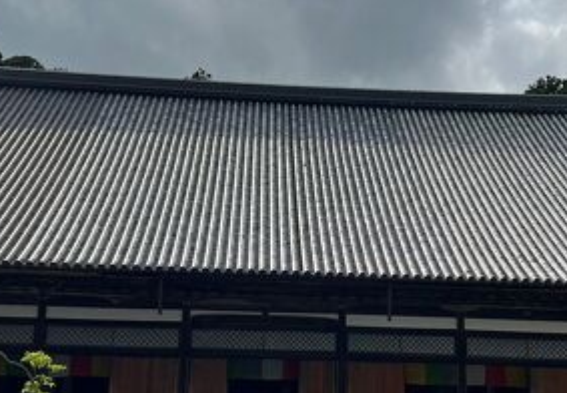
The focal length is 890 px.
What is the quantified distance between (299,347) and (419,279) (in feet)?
9.52

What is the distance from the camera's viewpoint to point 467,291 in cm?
1790

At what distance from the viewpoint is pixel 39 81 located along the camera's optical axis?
90.4ft

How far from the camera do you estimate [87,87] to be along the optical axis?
27.7 metres

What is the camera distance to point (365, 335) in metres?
18.1

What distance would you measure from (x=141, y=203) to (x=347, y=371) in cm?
619

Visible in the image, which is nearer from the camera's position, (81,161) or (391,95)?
(81,161)

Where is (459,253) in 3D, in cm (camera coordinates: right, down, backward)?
(366, 119, -1832)

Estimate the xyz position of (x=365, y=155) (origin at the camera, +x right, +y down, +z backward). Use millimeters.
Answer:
(2309, -1145, -24900)

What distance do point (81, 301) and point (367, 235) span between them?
609cm

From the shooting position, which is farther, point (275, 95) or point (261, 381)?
point (275, 95)

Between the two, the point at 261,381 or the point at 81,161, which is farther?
the point at 81,161

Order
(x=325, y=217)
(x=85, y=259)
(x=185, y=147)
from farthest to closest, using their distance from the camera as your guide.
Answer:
(x=185, y=147) → (x=325, y=217) → (x=85, y=259)

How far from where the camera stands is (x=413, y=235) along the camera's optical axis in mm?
19356

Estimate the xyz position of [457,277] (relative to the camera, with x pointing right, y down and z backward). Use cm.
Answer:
(333, 155, -1682)

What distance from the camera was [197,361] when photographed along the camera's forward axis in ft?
58.9

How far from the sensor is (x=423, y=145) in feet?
84.8

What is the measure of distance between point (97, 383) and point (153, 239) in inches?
125

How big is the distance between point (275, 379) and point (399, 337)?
2.73 m

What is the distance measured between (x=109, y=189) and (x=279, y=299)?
5.64 m

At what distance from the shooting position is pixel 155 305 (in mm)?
17964

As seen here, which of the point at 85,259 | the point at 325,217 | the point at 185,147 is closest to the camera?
the point at 85,259

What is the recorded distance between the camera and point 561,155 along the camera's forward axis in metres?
25.4
